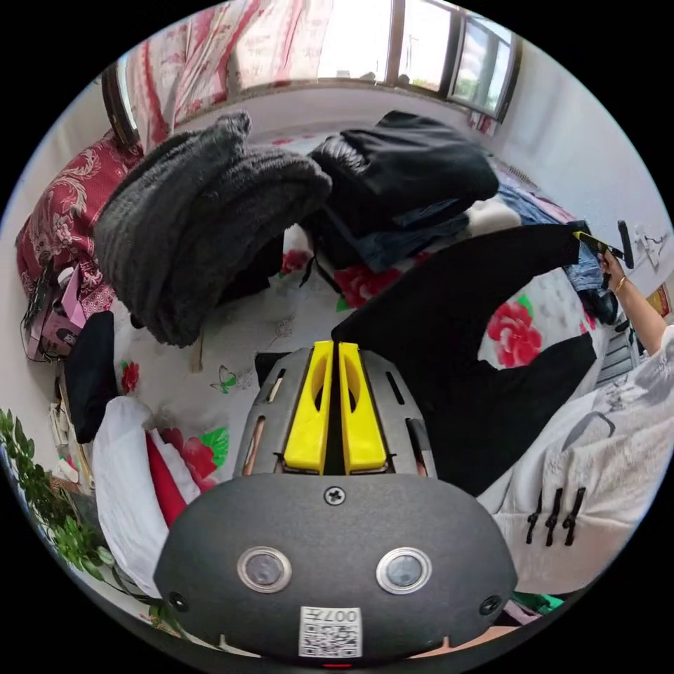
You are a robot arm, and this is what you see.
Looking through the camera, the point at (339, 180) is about twenty-three centimetres away.
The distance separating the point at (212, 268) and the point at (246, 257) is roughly four centimetres.
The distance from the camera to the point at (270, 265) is twenty-nine centimetres.
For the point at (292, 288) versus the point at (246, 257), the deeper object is the point at (292, 288).
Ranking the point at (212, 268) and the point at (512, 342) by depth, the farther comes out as the point at (512, 342).
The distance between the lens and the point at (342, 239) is thirty centimetres.
